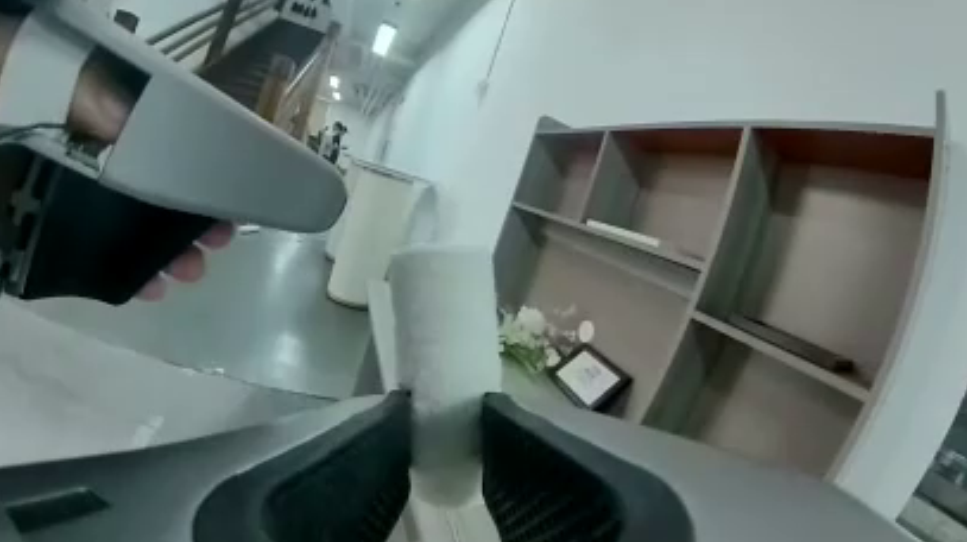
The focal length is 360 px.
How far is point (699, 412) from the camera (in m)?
0.470
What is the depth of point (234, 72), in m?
3.681
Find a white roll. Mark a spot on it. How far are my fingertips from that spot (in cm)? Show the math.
Where the fingertips would meet: pixel (422, 388), depth ≈ 10.7 cm
White roll: pixel (443, 286), depth ≈ 11.3 cm
Forward = object depth - fingertip depth = 11.3 - 10.7 = 0.6 cm
Right of the fingertips ≈ 0.6 cm
Down from the fingertips ≈ -3.2 cm
Distance = √(forward² + right² + down²) = √(0.6² + 0.6² + (-3.2)²) = 3.3 cm
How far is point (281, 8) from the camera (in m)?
5.284
